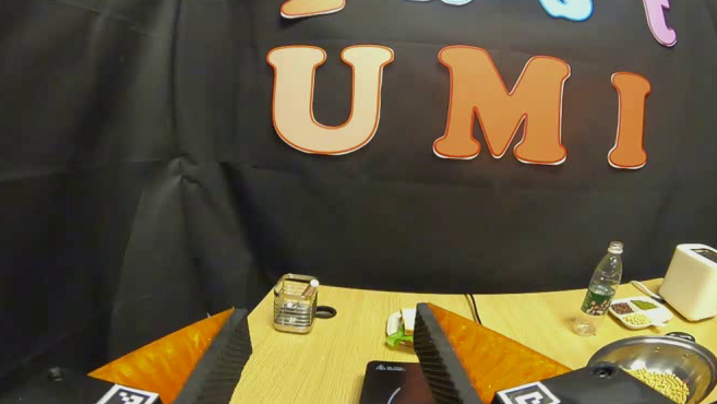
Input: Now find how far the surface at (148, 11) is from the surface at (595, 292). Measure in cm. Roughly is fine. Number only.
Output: 124
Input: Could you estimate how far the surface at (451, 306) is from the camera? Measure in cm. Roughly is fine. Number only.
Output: 75
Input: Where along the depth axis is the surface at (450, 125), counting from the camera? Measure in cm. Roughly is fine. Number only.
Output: 76
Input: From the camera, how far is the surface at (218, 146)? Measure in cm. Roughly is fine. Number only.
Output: 82
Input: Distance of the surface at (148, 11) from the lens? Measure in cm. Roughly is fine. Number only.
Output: 62
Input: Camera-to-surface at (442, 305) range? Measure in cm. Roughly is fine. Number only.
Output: 75
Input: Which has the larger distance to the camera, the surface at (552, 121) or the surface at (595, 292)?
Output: surface at (552, 121)
